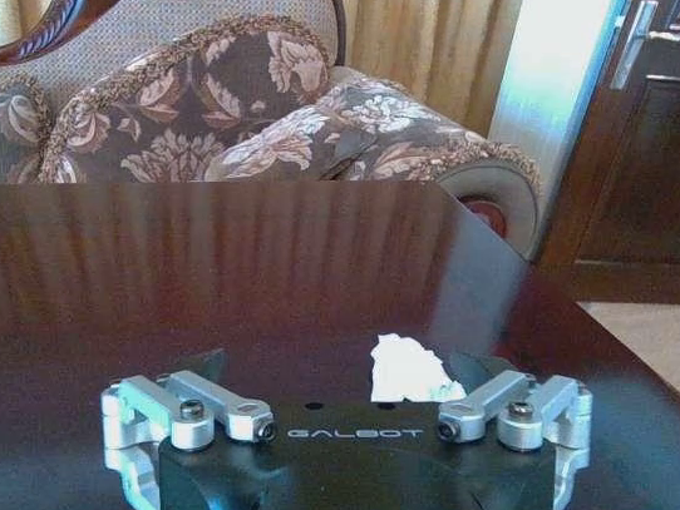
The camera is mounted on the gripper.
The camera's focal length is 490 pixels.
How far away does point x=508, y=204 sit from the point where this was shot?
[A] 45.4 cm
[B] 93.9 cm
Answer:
B
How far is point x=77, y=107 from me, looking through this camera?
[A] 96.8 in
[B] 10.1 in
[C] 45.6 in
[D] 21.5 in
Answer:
C
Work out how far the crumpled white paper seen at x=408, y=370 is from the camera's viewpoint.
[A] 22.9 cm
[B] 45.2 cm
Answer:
A
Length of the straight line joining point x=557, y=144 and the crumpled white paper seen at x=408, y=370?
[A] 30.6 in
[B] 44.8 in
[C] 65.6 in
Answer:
C
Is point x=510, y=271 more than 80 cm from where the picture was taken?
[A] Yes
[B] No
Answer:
B
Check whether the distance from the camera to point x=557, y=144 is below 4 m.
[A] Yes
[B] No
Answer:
A
